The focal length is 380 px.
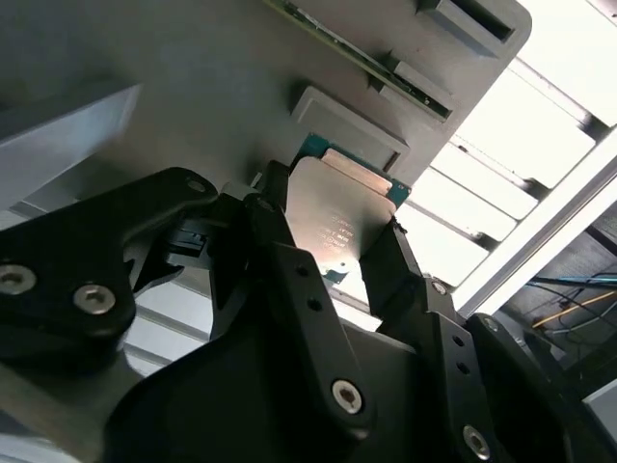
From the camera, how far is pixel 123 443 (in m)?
0.05

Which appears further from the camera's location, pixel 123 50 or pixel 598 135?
pixel 598 135

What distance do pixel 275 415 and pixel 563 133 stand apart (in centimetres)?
20.7

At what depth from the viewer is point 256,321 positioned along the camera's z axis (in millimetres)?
80

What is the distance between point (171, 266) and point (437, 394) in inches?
2.77

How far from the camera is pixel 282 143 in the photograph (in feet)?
0.62

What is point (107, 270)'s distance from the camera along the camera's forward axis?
6.8 cm

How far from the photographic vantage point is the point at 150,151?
193 mm

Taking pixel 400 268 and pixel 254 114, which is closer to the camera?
pixel 400 268

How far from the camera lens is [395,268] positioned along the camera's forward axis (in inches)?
5.21

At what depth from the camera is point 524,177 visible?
0.678 feet

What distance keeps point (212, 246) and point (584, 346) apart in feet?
5.66

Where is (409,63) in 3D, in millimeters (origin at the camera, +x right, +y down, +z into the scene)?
(46, -76, 172)

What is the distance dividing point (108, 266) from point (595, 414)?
1396 mm

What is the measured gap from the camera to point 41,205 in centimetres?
20.9

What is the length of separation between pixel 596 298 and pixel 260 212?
5.099 ft

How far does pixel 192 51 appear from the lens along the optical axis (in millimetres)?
170

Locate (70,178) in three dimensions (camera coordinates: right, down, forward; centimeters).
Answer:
(-12.6, -2.7, 20.1)

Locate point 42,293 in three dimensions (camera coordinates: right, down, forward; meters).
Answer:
(-0.041, 0.010, 0.059)

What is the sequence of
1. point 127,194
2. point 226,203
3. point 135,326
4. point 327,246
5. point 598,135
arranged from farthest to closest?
point 135,326, point 598,135, point 327,246, point 226,203, point 127,194

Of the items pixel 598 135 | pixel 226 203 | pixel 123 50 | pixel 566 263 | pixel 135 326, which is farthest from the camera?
pixel 566 263

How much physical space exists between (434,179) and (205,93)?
0.13 m

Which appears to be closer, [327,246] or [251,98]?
[327,246]
